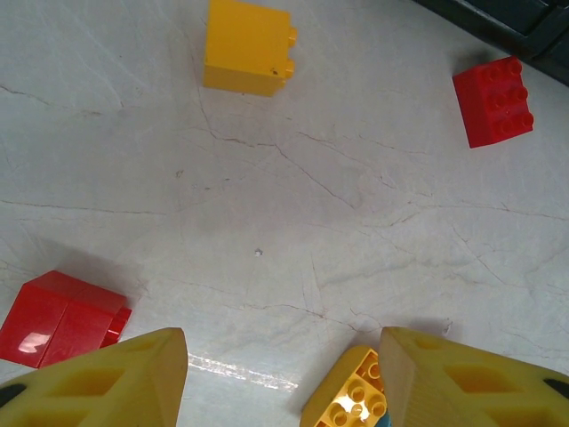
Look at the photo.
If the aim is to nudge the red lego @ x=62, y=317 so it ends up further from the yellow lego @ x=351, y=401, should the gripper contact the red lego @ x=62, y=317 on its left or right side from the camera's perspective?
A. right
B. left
A.
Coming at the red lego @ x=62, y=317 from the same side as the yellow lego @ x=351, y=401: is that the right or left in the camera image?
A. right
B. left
A.
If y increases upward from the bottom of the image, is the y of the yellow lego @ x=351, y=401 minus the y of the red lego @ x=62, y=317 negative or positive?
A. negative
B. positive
A.
